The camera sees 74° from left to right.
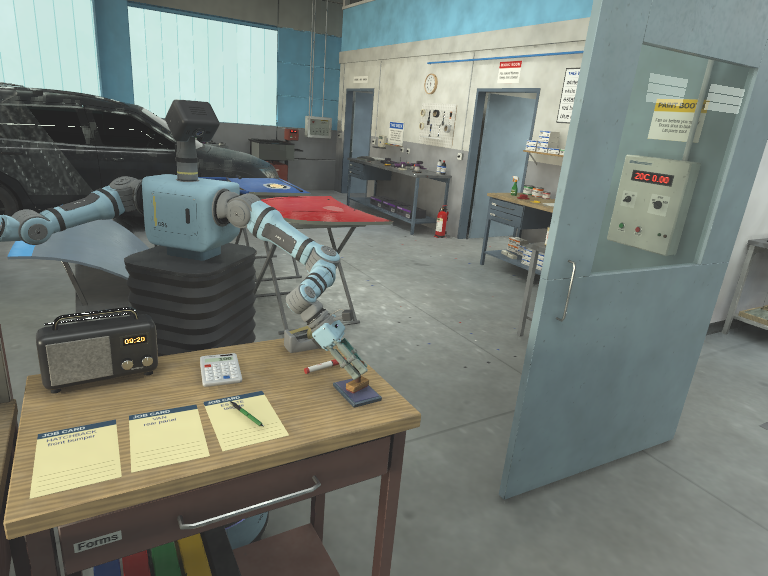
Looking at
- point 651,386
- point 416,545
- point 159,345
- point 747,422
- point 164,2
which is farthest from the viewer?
point 164,2

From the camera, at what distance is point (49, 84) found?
824.5 centimetres

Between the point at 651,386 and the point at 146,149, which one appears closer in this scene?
the point at 651,386

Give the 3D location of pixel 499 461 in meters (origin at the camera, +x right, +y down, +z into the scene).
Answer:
(0.608, 0.914, 2.660)

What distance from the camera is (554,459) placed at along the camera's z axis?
8.052 feet

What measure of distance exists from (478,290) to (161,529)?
15.087 feet

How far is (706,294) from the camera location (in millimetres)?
2620

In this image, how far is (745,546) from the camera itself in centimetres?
223.7

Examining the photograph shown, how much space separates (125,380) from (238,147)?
948.3 centimetres

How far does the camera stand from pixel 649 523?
2.322m

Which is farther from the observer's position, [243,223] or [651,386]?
[651,386]

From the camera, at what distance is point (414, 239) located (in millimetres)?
7394

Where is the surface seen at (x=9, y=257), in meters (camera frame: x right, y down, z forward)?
(-1.455, -0.119, 1.963)

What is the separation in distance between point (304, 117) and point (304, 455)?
10.246 m

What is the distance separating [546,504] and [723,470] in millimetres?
1140

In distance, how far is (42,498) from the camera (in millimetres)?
915

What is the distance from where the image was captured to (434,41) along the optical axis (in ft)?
25.192

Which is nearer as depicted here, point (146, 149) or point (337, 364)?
point (337, 364)

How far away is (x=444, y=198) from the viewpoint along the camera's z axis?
25.546 feet

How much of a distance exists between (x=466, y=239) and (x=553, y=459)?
5.484 m

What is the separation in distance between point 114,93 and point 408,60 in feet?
16.483

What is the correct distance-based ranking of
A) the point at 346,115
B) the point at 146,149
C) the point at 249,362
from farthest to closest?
the point at 346,115 → the point at 146,149 → the point at 249,362

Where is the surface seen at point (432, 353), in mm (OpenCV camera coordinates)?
(367, 496, 3826)
